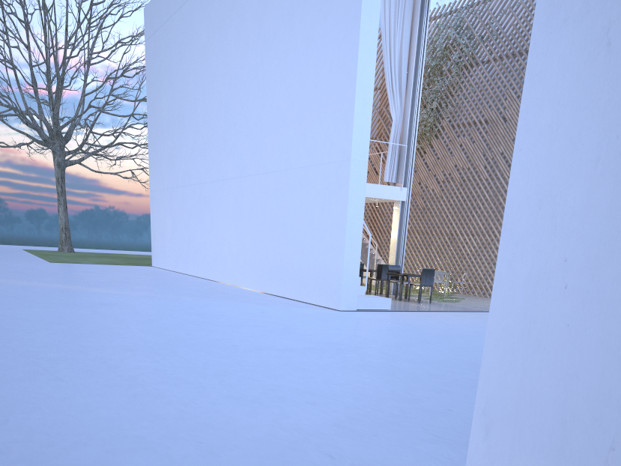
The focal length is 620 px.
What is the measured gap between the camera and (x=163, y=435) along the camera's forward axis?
1.97 metres

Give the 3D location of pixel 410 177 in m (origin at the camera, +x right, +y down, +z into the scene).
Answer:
(1.33, -0.67, 9.07)

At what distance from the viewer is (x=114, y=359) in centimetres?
323

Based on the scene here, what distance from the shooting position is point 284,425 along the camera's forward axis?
7.10 feet

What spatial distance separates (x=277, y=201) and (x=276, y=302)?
4.49 feet

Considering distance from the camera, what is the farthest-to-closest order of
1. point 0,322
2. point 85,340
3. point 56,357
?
point 0,322 > point 85,340 > point 56,357

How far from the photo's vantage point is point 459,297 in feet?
31.2

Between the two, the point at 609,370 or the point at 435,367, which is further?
the point at 435,367

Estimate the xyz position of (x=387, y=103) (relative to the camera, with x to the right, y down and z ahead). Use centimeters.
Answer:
(135, -207, 1231)

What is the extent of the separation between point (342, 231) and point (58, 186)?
1359 centimetres

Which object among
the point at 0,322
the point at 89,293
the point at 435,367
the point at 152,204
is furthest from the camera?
the point at 152,204

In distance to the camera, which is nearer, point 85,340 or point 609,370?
point 609,370

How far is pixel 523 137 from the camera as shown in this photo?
5.81 feet

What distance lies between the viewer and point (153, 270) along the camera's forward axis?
11941mm

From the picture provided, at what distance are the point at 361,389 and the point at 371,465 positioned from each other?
41.8 inches

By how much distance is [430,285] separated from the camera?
7972mm

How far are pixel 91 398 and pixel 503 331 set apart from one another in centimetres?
161

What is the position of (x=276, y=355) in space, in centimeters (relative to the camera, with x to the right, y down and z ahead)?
(-20, 68, 364)

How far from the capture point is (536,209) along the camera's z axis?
1691 mm

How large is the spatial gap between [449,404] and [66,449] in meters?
1.62

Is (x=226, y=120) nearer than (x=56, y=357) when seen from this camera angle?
No

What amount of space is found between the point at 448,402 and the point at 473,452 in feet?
3.05

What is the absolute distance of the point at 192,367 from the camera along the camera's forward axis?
3.15 metres
